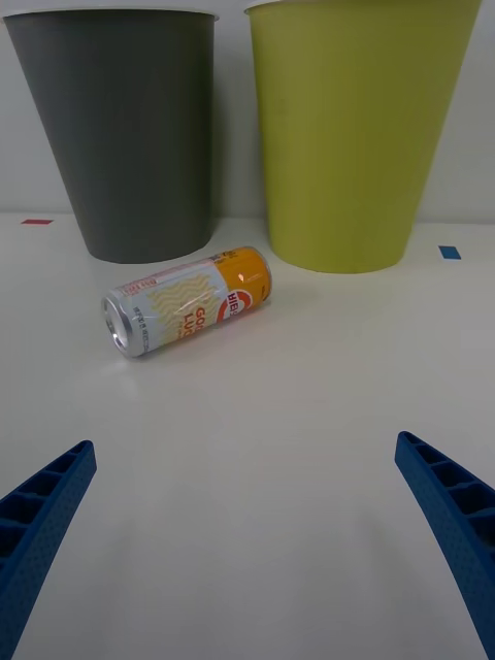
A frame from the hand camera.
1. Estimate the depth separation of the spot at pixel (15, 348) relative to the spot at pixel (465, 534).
229 mm farther.
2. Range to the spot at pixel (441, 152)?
The depth is 497 mm.
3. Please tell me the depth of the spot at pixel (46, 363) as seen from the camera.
Approximately 306 mm.
